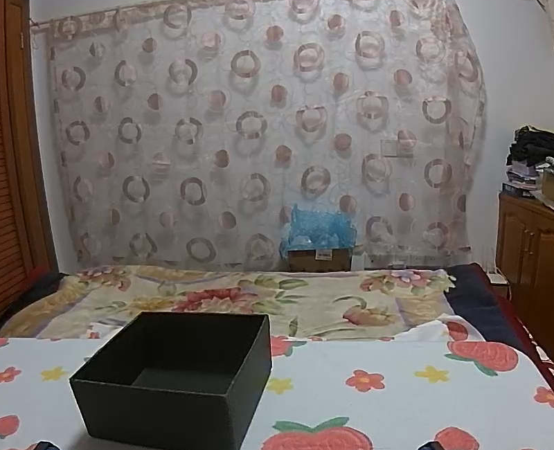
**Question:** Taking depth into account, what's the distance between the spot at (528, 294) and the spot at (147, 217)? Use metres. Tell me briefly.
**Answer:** It's about 2.00 meters.

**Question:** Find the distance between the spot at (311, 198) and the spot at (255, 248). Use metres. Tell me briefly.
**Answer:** Estimated: 0.40 meters.

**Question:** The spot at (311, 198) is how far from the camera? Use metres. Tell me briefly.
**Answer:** Roughly 2.22 meters.

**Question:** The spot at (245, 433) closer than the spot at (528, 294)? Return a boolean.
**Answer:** true

